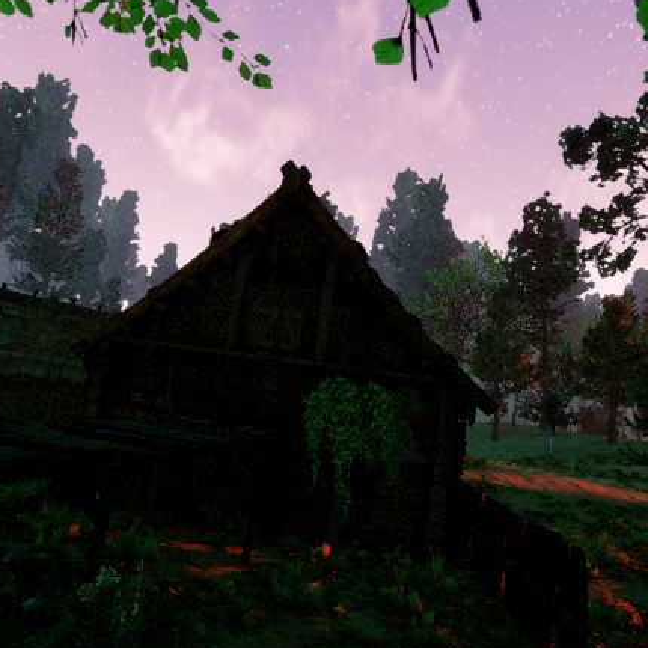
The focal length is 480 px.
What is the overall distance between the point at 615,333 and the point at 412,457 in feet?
113

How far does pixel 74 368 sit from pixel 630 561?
2666cm

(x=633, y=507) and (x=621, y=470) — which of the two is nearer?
(x=633, y=507)

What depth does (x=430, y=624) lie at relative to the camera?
5303 millimetres

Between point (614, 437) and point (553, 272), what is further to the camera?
point (553, 272)

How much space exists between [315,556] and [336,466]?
2.16 m

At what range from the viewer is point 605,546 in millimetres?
10411

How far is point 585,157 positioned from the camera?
124 feet

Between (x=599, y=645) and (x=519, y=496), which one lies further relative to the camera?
(x=519, y=496)

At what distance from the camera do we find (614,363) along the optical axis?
39.1 metres

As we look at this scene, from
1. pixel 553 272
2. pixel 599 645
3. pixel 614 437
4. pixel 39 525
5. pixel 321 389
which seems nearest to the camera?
pixel 599 645

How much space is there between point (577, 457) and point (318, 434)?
31.4m

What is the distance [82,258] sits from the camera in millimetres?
77084

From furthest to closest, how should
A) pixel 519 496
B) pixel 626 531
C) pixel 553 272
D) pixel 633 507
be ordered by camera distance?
pixel 553 272 → pixel 633 507 → pixel 519 496 → pixel 626 531

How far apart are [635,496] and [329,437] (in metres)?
18.3

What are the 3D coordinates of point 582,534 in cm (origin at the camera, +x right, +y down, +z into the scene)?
(614, 508, 1173)

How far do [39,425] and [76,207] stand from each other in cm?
8399

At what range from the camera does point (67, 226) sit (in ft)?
243

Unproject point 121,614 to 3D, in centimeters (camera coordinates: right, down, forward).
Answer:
(-144, 206, 319)

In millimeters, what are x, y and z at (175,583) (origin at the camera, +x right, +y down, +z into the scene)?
(-1743, 3047, 5332)

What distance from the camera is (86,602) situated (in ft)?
12.5

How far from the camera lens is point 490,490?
1723cm

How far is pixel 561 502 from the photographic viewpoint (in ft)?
54.1
